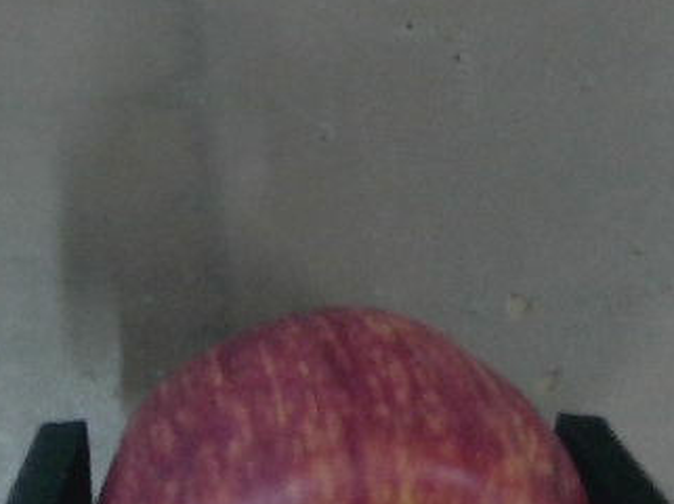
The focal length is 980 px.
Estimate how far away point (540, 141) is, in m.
0.17
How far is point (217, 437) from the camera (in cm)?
11.7
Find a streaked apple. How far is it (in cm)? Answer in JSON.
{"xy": [332, 465], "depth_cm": 11.0}
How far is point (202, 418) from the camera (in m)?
0.12
